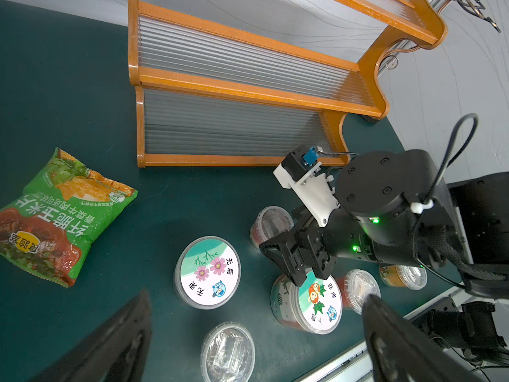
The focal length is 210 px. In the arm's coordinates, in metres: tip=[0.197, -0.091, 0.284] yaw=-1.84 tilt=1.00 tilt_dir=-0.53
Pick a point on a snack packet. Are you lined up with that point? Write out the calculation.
Snack packet: at (52, 215)
Where the gripper would land if it went straight down: (195, 304)
Error right in the picture ≈ -0.183 m
Error up in the picture ≈ 0.093 m
Picture right, in the arm's axes = (cos(yaw), sin(yaw)) = (cos(-1.84), sin(-1.84)) = (-0.266, -0.964)
Picture up, in the arm's axes = (-sin(yaw), cos(yaw)) = (0.964, -0.266)
Move = error right × picture right + error up × picture up = -0.183 × (-0.266, -0.964) + 0.093 × (0.964, -0.266) = (0.138, 0.152) m
Goal = tip + move = (0.197, -0.091) + (0.138, 0.152) = (0.335, 0.061) m
Length of the move = √(0.138² + 0.152²) = 0.205 m
Lined up (within 0.02 m)? 0.205 ≥ 0.02, so no
